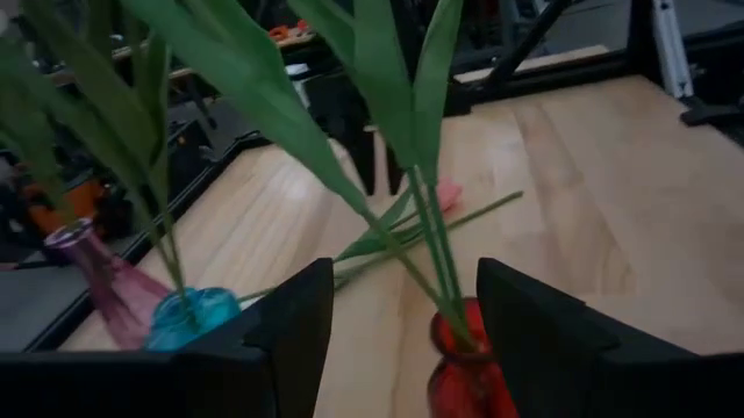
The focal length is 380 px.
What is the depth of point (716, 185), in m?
0.349
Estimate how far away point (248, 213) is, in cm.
56.0
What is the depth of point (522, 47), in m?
0.591
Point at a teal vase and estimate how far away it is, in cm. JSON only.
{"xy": [213, 305], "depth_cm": 27.4}
